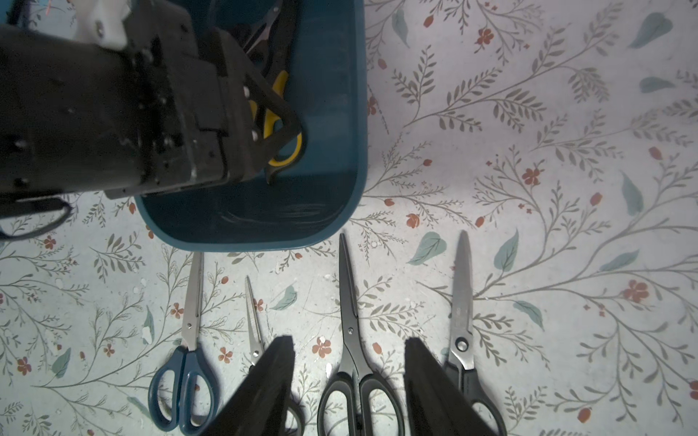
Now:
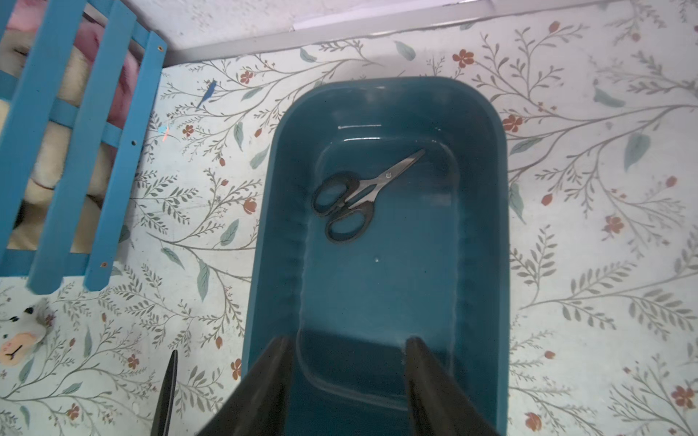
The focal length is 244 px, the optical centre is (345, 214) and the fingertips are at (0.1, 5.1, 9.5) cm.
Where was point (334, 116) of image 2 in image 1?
out of view
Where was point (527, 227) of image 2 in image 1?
[411, 51]
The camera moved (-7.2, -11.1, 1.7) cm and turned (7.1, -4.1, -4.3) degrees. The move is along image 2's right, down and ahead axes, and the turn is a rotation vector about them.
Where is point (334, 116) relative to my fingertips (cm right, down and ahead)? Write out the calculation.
Match in image 1: out of view, so can't triangulate
Depth ≈ 22.5 cm
Right of the camera ≈ -1.0 cm
Down from the camera ≈ -8.5 cm
From the fingertips = (right, down, depth) - fingertips = (-1.0, -8.5, 22.5) - (0.1, 5.1, 9.5) = (-1.1, -13.6, 13.0) cm
Between the fingers? no
